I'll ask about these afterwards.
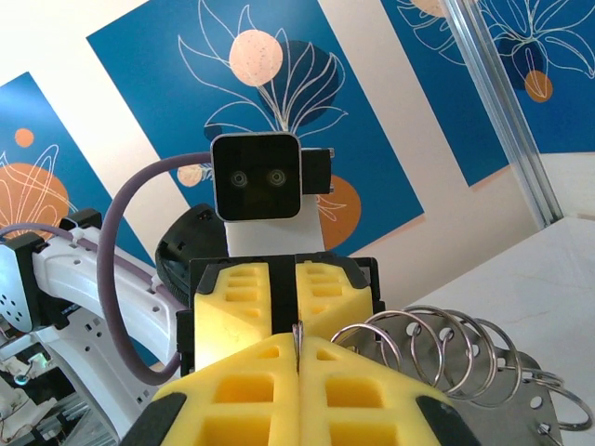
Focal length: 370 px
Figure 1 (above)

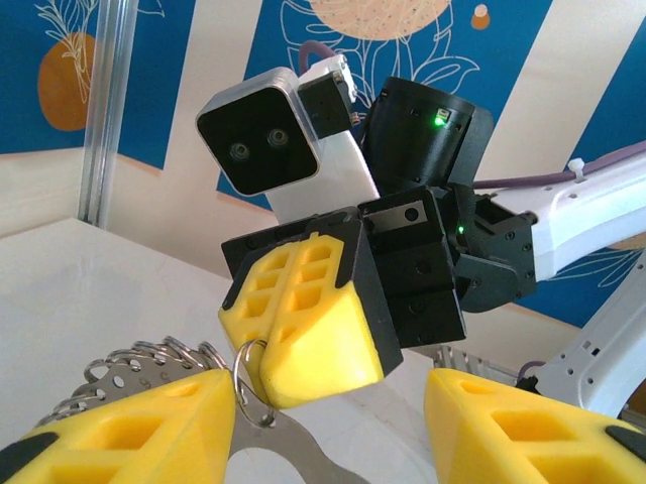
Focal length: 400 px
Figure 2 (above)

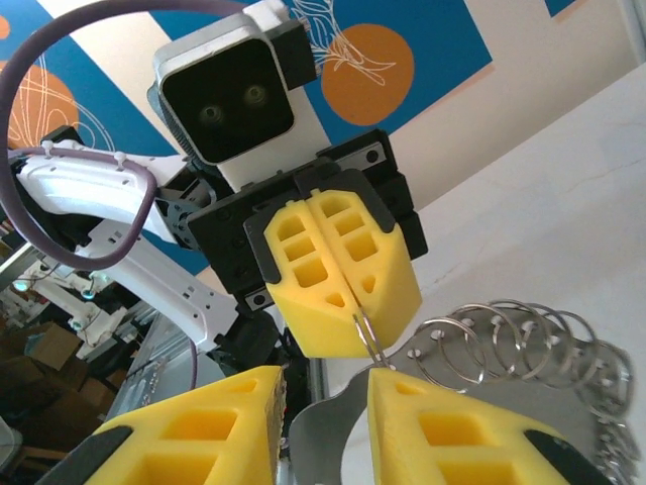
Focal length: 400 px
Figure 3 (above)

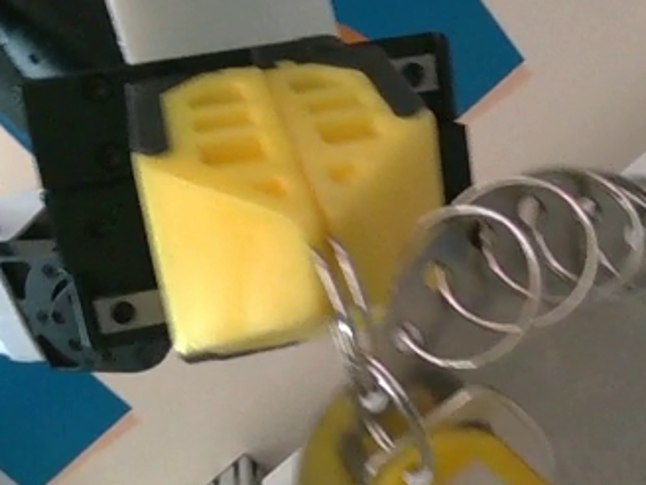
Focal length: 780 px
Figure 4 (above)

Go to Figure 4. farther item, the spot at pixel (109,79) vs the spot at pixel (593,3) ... The spot at pixel (593,3)
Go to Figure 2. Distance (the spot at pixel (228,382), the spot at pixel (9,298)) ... 21.7 inches
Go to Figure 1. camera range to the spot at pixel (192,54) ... 27.0 inches
